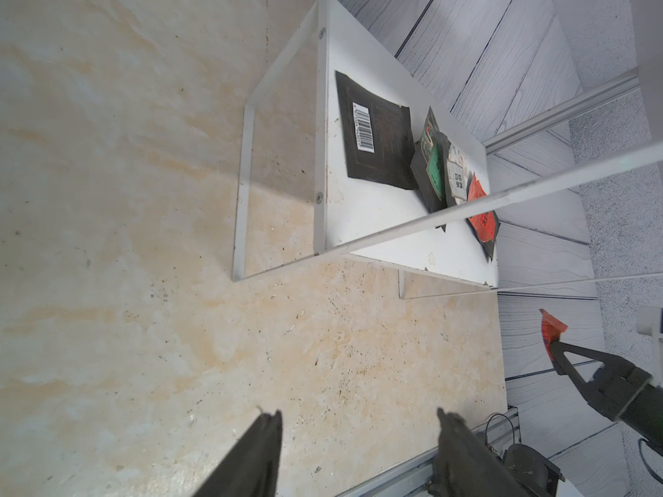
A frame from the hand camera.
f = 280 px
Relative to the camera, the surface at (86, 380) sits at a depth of 22.2 cm.
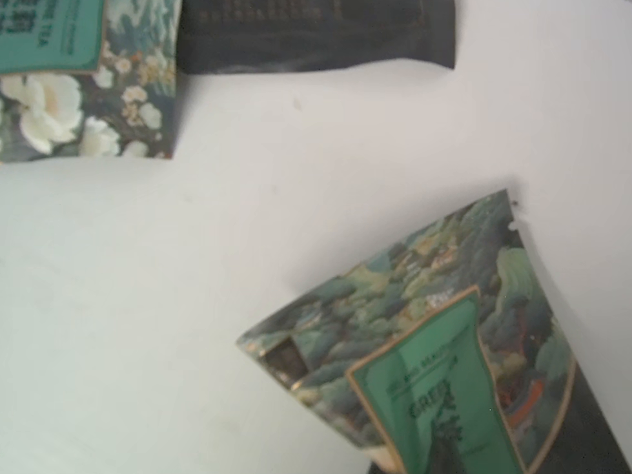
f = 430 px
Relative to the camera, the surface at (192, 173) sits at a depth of 12.5 cm.
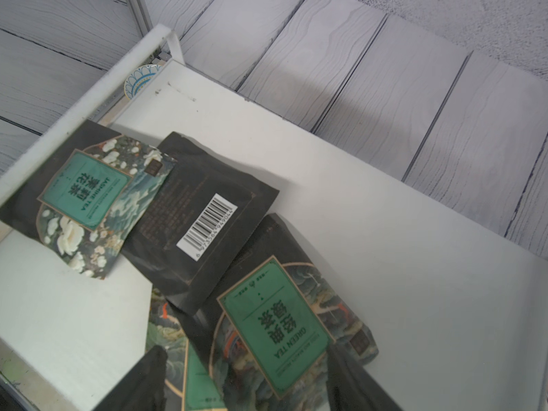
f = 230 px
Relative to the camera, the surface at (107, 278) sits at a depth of 12.0 cm.
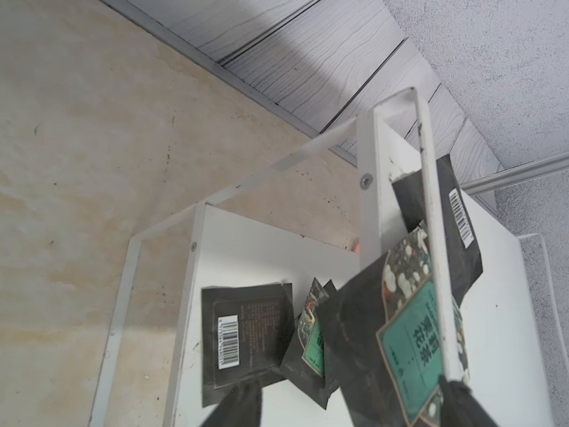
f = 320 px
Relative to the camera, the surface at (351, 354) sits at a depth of 10.8 cm.
